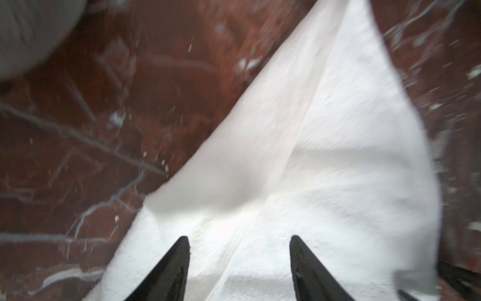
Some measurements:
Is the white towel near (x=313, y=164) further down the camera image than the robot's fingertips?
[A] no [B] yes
[A]
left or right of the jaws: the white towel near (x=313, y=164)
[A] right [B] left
[A]
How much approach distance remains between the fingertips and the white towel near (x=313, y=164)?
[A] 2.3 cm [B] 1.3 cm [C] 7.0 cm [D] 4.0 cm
[C]
